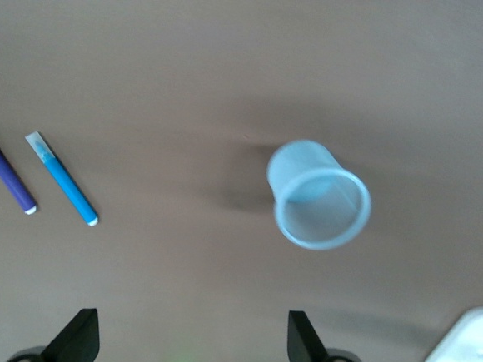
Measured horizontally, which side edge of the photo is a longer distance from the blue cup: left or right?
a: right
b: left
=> b
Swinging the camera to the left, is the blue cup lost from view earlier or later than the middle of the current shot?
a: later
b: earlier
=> b
